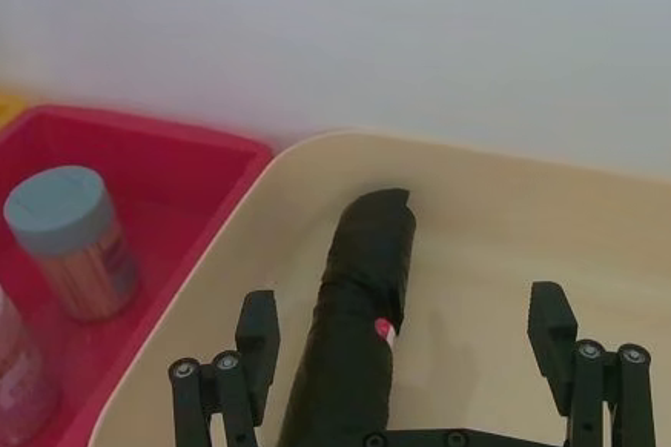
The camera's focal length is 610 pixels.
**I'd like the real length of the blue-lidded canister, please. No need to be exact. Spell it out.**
nine centimetres

